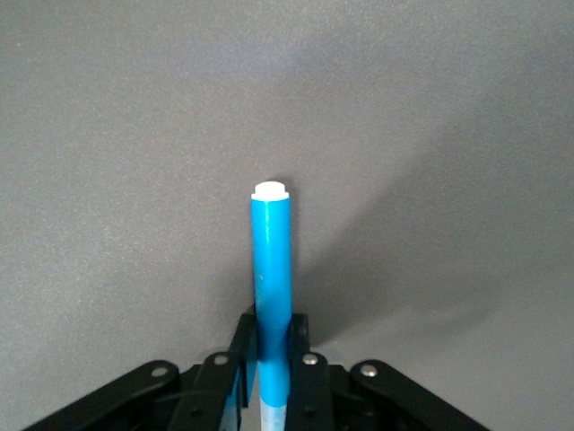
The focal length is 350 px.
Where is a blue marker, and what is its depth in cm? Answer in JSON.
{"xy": [270, 199], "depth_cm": 13.1}
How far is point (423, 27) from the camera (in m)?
0.14
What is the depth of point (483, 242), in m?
0.15
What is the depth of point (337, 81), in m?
0.14
